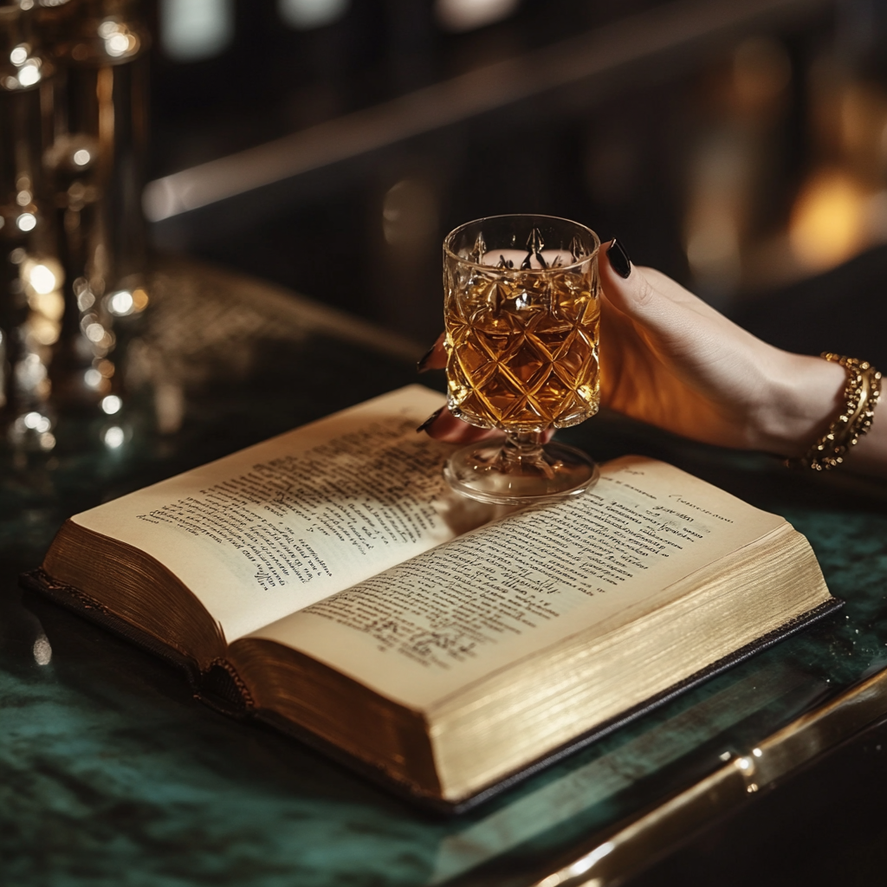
> The book page at (527, 581) — depth? Give it in cm. Tell me briefly.
Roughly 68.3 centimetres.
> Next: the gold bangle or the open book, which is closer to the camera? Answer in a sentence.
That would be the open book.
> Of the spot at (539, 704) and the spot at (807, 408), which lies nearer to the camera? Answer in a sentence.
That's the spot at (539, 704).
